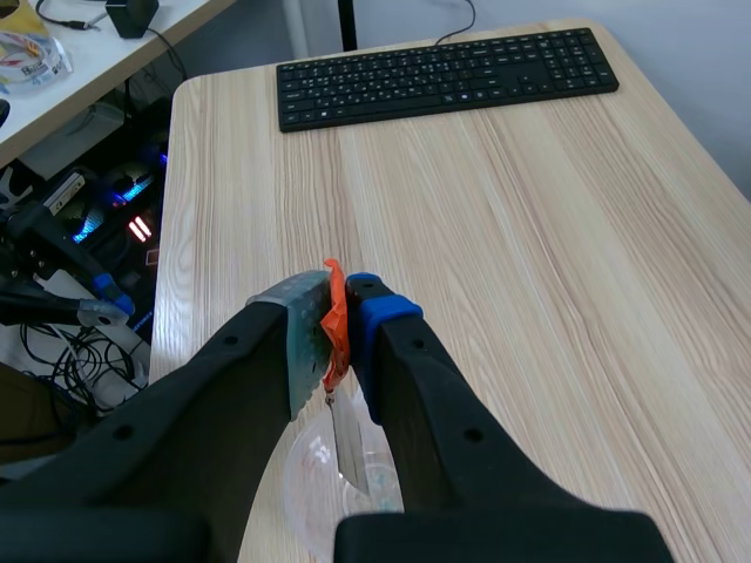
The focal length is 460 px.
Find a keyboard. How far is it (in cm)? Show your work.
Location: (538, 67)
Edge pixels: (278, 98), (604, 58)
Size in pixels = sqrt((604 - 278)**2 + (98 - 58)**2) = 328 px
Real size ~ 41.6 cm
Distance from the camera = focal length * real size / size in pixels = 460 * 41.6 / 328 = 58.3 cm
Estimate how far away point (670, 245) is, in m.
0.439
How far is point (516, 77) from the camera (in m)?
0.568
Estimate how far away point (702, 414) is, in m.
0.354
